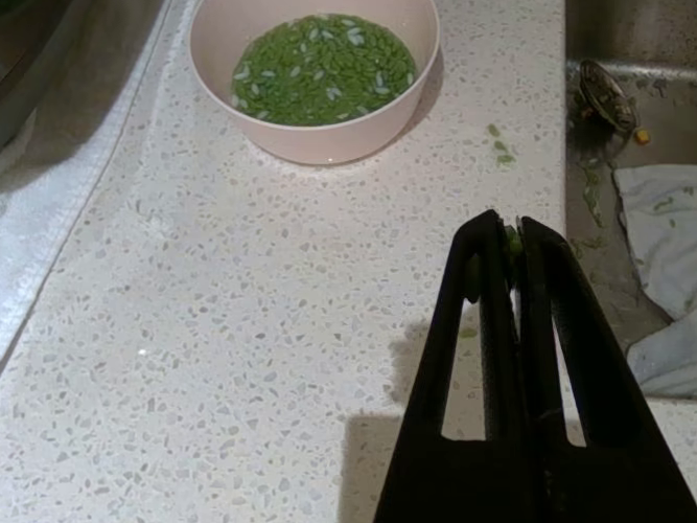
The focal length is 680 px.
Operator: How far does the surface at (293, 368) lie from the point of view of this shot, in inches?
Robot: Depth: 12.5 in.
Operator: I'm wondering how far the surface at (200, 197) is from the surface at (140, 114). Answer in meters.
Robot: 0.067 m
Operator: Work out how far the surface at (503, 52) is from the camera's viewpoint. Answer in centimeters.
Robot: 37.5 cm from the camera.
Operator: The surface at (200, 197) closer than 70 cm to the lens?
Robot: Yes.
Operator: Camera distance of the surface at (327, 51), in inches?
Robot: It's about 15.0 in away.
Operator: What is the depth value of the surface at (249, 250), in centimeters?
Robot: The surface at (249, 250) sits about 34.9 cm away.
